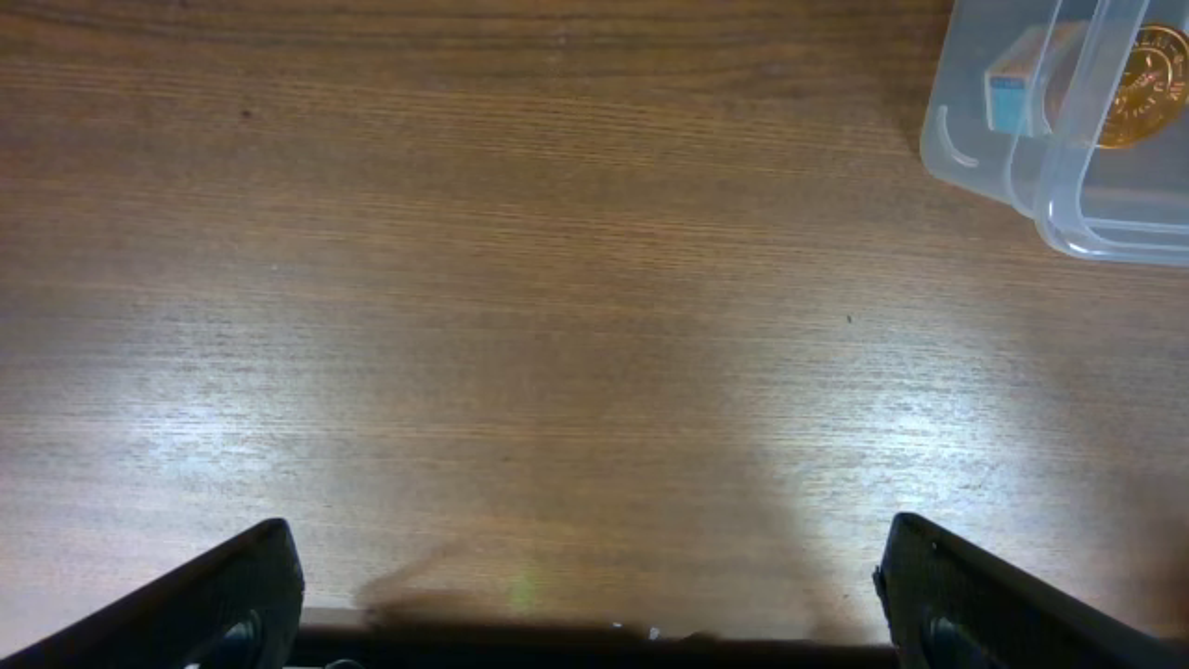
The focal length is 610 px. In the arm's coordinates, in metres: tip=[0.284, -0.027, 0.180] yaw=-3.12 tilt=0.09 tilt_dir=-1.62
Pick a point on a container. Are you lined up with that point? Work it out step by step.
Container: at (1037, 54)
Spot straight below the gripper: (593, 259)
Error right in the picture ≈ 0.137 m
Error up in the picture ≈ 0.081 m
Picture right, in the arm's axes = (cos(yaw), sin(yaw)) = (cos(-3.12), sin(-3.12)) = (-1.000, -0.022)
Picture up, in the arm's axes = (-sin(yaw), cos(yaw)) = (0.022, -1.000)
Move = error right × picture right + error up × picture up = 0.137 × (-1.000, -0.022) + 0.081 × (0.022, -1.000) = (-0.135, -0.084) m
Goal = tip + move = (0.284, -0.027) + (-0.135, -0.084) = (0.149, -0.111) m
Length of the move = √((-0.135)² + (-0.084)²) = 0.159 m
Lined up (within 0.02 m)? 0.159 ≥ 0.02, so no
